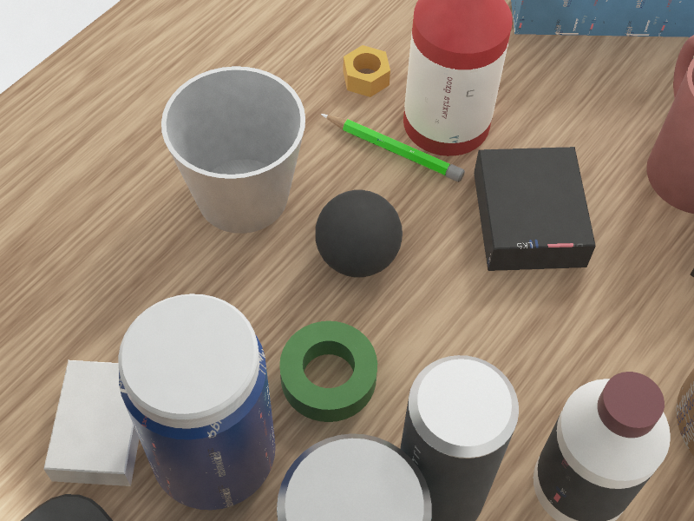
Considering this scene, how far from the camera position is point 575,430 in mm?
522

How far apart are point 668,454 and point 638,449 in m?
0.118

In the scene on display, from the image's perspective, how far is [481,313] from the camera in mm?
662

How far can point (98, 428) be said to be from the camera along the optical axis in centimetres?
59.3

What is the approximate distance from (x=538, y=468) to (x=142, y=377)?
0.791 feet

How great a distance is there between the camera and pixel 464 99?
677mm

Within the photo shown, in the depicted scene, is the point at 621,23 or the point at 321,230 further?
the point at 621,23

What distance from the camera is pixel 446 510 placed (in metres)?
0.540

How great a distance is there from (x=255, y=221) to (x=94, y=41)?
221 mm

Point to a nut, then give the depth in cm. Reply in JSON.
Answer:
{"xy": [369, 62], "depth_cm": 76.5}

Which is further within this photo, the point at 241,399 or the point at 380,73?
the point at 380,73

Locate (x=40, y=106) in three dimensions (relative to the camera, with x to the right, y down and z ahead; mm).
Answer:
(-226, -113, 748)

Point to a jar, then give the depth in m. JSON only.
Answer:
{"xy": [199, 399], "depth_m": 0.483}

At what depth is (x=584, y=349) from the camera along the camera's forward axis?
2.133 ft

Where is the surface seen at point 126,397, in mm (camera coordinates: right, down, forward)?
(-109, 68, 502)

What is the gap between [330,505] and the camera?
48.1cm

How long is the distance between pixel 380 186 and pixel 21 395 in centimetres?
27.6

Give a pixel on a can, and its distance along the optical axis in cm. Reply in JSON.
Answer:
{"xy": [459, 432], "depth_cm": 47.6}

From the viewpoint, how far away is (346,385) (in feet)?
2.013

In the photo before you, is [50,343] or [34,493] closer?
[34,493]
